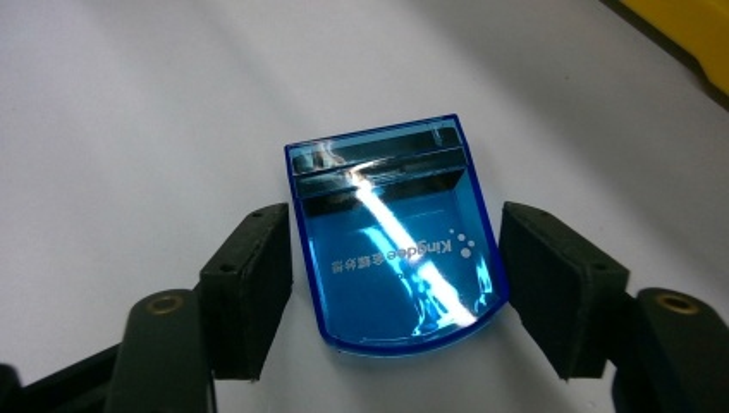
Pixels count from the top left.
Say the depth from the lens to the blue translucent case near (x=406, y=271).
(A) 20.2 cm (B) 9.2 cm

(B)

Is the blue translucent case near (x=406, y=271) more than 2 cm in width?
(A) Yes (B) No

(A)

